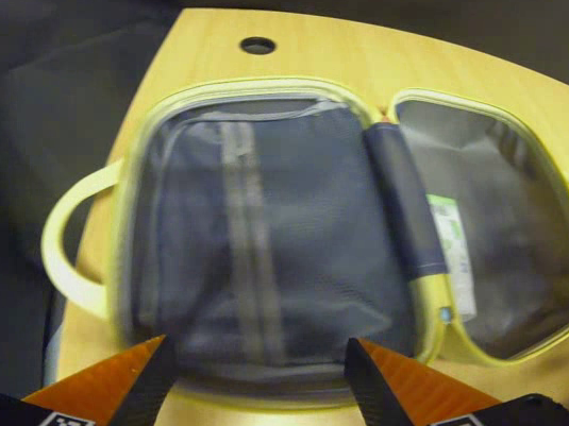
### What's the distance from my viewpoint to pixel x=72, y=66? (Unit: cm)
~51.9 cm

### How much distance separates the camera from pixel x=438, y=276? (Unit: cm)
~22.9 cm

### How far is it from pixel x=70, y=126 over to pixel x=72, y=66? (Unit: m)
~0.171 m

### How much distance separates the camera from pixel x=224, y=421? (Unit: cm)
~20.9 cm

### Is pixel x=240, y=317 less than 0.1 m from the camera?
No

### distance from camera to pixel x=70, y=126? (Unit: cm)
~63.2 cm

